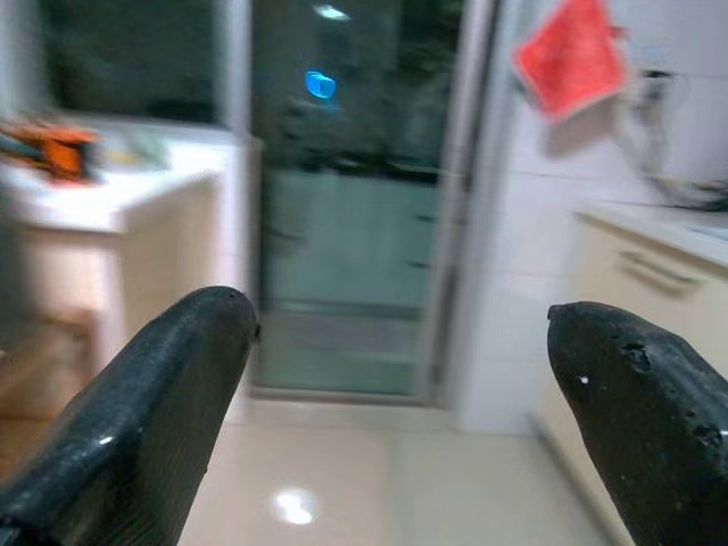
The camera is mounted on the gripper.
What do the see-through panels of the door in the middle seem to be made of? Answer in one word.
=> Glass
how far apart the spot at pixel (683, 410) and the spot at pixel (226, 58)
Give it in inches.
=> Approximately 46.8 in.
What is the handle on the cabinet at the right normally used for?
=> It is normally used for pulling the drawer or cabinet open.
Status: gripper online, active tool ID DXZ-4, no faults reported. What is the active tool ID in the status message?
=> The active tool ID is DXZ-4.
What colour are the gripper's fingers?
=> The gripper's fingers are black.
